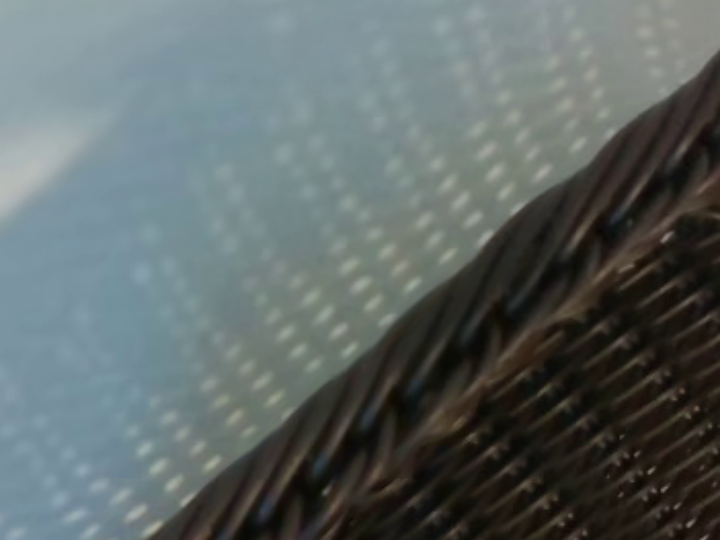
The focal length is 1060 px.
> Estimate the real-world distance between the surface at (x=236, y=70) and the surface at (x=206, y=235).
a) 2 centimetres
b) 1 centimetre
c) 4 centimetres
c) 4 centimetres
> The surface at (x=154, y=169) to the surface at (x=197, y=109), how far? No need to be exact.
2 centimetres
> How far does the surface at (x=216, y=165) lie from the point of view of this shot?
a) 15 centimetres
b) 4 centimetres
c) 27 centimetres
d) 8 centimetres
c) 27 centimetres
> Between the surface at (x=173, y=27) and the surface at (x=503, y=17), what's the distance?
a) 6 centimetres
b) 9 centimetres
b) 9 centimetres
